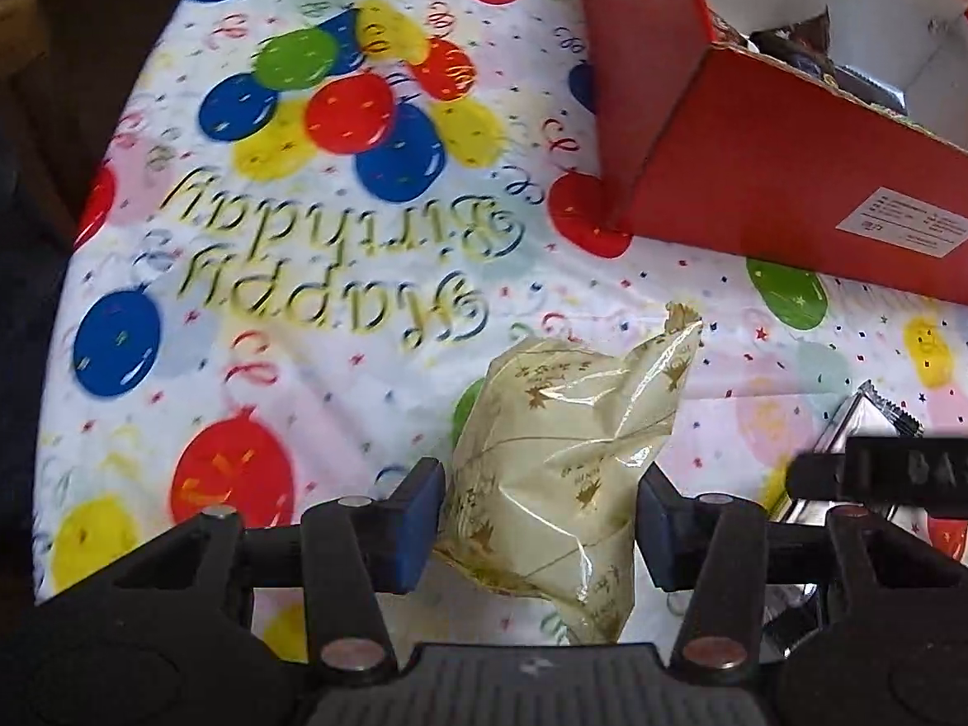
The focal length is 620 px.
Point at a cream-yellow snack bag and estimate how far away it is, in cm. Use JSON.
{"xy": [566, 424], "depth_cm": 12.8}
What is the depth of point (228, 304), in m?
0.213
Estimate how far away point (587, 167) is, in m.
0.289
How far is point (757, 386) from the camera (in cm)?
25.3
